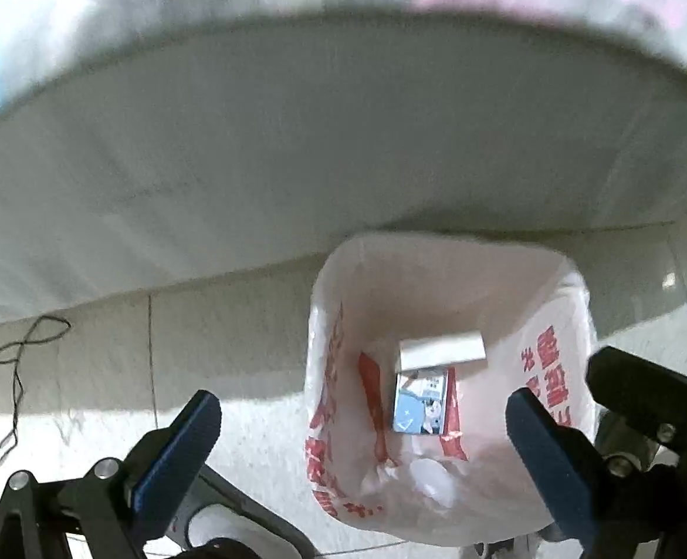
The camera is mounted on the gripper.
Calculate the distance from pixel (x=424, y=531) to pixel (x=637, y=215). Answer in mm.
Around 362 mm, point to point.

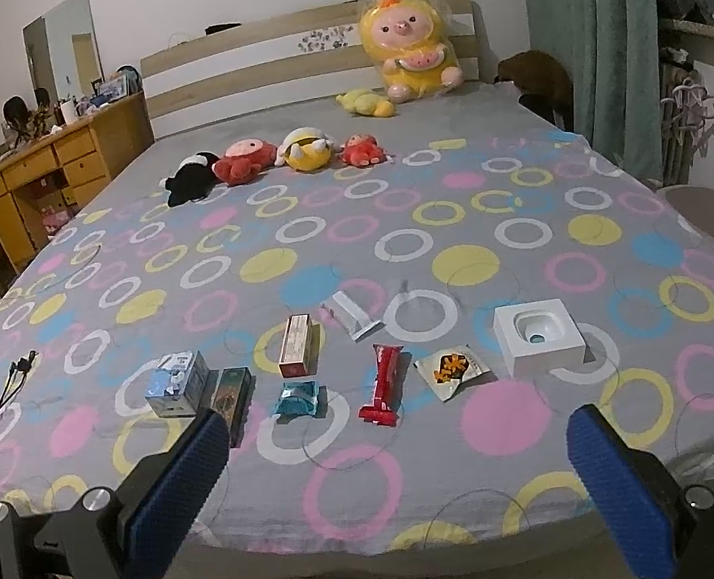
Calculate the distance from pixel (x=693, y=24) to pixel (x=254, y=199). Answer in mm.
Around 1373 mm, point to point.

